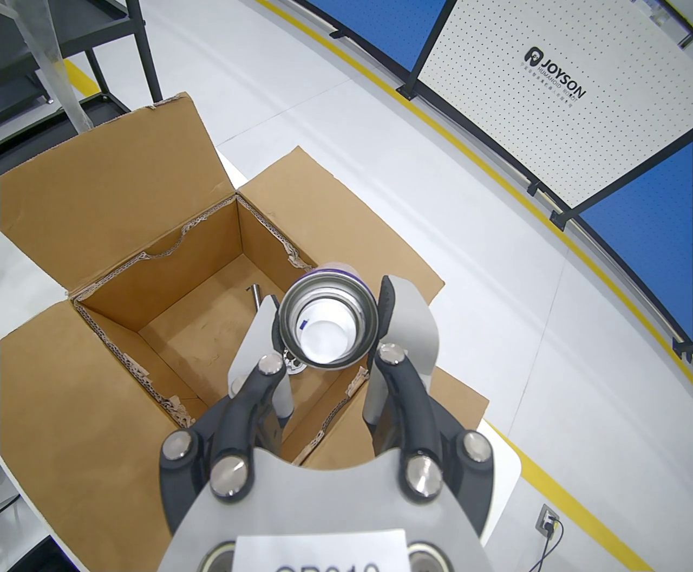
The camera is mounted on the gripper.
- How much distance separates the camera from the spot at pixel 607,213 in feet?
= 5.2
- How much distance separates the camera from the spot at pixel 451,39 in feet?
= 5.0
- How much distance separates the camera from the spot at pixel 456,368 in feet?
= 3.8
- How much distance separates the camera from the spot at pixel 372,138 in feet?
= 5.3
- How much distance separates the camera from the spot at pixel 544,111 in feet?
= 4.8
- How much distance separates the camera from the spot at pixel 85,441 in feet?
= 0.7
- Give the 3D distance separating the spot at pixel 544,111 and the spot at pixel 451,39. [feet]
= 2.5
